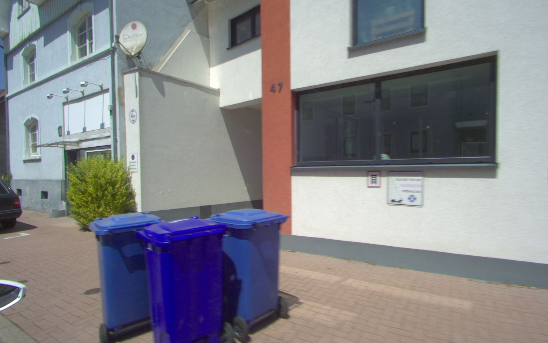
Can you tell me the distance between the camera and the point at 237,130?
10.6m

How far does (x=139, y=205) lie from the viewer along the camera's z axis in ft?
25.9

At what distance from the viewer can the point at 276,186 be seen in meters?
5.33

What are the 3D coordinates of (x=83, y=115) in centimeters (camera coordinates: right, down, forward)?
(-629, -192, 922)

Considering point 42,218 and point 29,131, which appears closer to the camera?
point 42,218

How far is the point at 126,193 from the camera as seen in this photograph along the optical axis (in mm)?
7808

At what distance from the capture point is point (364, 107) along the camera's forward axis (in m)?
6.47

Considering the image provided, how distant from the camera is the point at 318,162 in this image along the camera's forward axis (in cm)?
622

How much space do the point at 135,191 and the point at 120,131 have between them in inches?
65.6

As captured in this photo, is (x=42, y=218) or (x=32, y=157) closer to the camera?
(x=42, y=218)

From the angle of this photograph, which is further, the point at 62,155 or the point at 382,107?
the point at 62,155

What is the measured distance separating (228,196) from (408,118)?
40.6 feet

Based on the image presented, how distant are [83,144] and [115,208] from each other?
3.19 metres

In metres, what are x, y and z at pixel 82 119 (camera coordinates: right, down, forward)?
(-6.29, -1.82, 9.20)

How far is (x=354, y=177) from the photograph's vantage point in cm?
455

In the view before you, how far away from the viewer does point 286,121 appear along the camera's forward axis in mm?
5177

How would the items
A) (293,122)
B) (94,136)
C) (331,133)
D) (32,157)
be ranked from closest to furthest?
1. (293,122)
2. (94,136)
3. (32,157)
4. (331,133)

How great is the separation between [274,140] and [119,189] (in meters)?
4.85

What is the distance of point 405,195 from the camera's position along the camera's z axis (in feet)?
13.5

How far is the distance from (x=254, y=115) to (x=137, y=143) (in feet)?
16.1

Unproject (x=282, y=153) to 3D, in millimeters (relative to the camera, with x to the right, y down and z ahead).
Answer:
(144, -426, 5244)

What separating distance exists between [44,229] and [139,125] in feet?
12.2

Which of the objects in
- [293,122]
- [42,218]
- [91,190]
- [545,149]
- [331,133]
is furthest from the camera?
[331,133]
